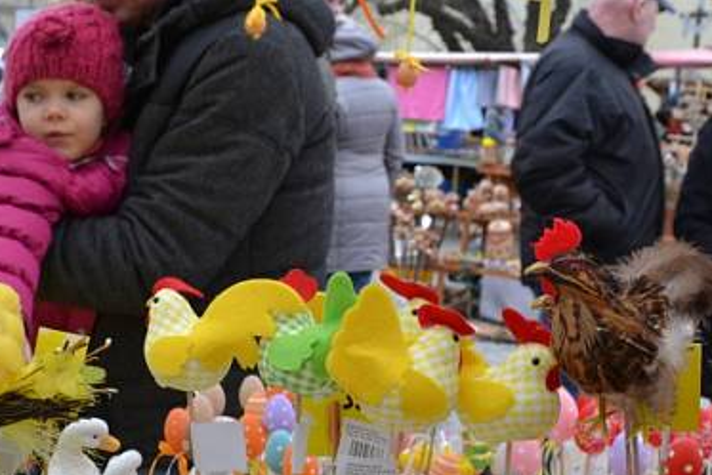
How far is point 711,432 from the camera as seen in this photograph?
152 cm

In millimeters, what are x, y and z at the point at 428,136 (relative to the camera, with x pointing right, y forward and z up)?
(589, 10064, 827)

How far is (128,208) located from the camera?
159cm

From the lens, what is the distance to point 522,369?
96 cm

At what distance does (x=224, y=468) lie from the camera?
1.08 metres

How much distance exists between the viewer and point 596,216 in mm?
2817

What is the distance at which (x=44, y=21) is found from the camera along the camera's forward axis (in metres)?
1.61

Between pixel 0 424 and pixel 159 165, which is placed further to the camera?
pixel 159 165

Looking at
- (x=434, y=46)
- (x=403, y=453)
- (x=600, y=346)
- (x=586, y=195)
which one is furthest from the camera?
(x=434, y=46)

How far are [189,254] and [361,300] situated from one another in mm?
693

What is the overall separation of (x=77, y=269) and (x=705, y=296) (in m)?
0.86

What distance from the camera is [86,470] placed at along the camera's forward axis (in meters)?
1.26

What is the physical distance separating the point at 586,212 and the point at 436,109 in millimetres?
7782

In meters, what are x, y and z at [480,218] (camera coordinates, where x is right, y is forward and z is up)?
(0.79, 7.85, 0.12)

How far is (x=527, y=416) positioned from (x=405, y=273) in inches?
263

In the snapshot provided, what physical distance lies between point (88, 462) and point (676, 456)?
0.71 metres

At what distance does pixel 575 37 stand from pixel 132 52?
57.9 inches

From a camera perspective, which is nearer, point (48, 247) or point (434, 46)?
point (48, 247)

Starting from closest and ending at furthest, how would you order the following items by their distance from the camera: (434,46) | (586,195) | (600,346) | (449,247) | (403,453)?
1. (600,346)
2. (403,453)
3. (586,195)
4. (449,247)
5. (434,46)

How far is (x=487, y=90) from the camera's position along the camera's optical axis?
1020 cm

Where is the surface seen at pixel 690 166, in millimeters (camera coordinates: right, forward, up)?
(824, 3080, 175)

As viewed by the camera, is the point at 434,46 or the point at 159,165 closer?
the point at 159,165

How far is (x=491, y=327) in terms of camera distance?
7.34 meters
